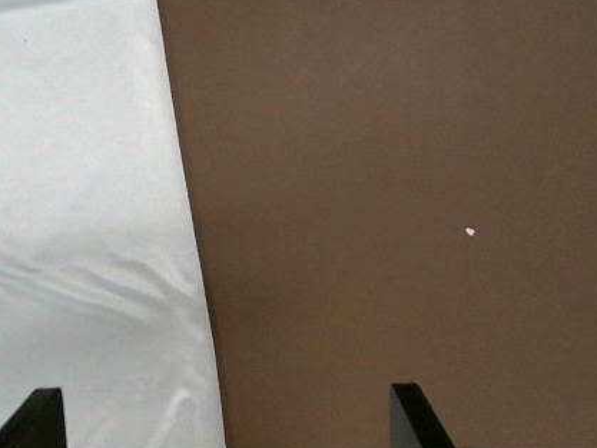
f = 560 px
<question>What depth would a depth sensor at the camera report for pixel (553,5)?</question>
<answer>I'd say 58.9cm.</answer>
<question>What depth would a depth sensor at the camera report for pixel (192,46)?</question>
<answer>I'd say 58.0cm.</answer>
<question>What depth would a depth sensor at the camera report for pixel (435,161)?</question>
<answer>I'd say 61.1cm.</answer>
